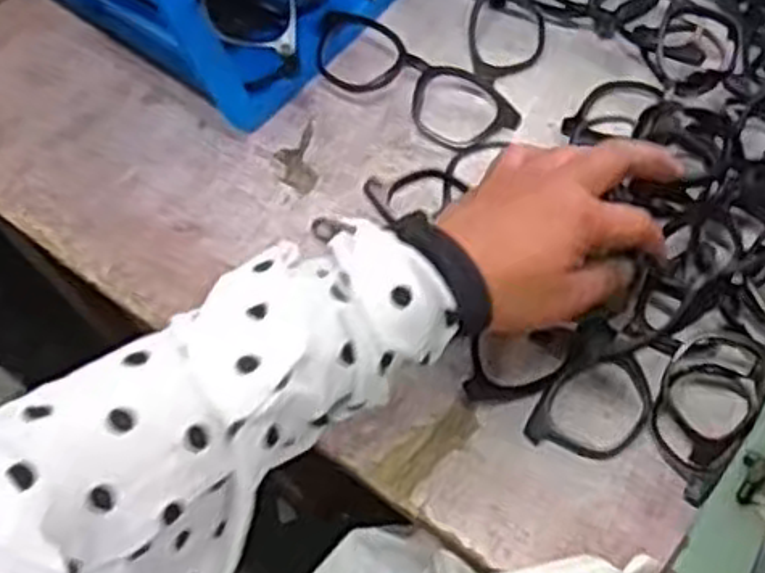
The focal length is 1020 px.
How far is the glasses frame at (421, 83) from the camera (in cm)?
62.1
